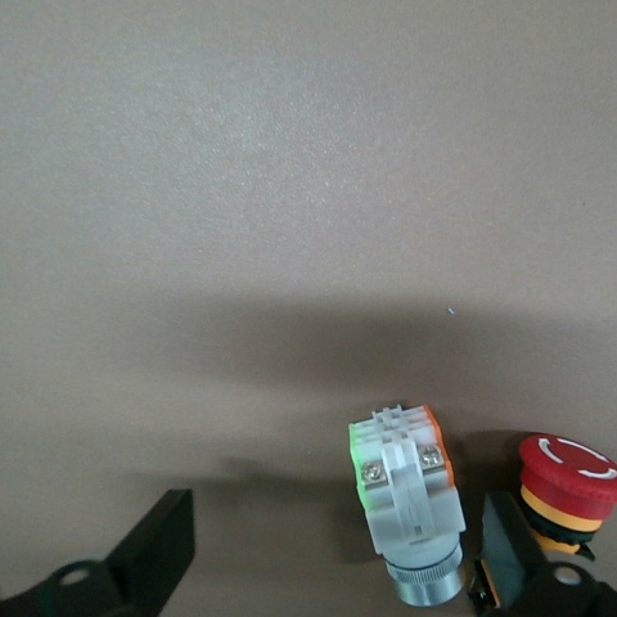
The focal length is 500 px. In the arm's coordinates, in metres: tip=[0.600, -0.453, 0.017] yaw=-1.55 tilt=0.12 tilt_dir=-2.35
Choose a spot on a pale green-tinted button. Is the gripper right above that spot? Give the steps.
Pale green-tinted button: pixel (404, 495)
Spot straight below the gripper: (339, 465)
Offset right in the picture ≈ 0.020 m
Offset up in the picture ≈ 0.004 m
Picture right, in the arm's axes = (cos(yaw), sin(yaw)) = (cos(-1.55), sin(-1.55)) = (0.021, -1.000)
Picture up, in the arm's axes = (-sin(yaw), cos(yaw)) = (1.000, 0.021)
Move = offset right × picture right + offset up × picture up = 0.020 × (0.021, -1.000) + 0.004 × (1.000, 0.021) = (0.004, -0.020) m
Target = tip + move = (0.600, -0.453) + (0.004, -0.020) = (0.604, -0.473) m
Length of the move = √(0.004² + (-0.020)²) = 0.02040 m
Lined up (within 0.02 m)? 0.02040 ≥ 0.02, so no
